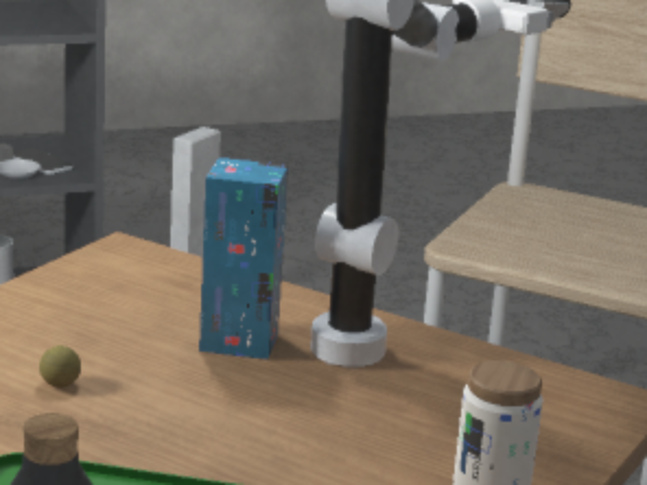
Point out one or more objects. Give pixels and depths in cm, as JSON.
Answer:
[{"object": "box", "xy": [243, 256], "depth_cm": 158.2}, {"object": "ball", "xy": [60, 365], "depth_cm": 150.7}]

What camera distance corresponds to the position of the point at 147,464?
1401 millimetres

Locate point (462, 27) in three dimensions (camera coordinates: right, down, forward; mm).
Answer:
(169, -263, 1844)

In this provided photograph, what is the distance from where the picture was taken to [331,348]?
5.288ft

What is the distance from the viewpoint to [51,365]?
150.7cm

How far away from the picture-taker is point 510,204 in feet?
8.52

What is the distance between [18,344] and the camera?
1.62 m

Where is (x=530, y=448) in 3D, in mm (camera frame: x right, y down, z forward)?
(182, 182, 1325)

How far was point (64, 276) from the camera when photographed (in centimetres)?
179.6

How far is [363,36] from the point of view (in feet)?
4.88

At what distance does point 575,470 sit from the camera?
1446mm
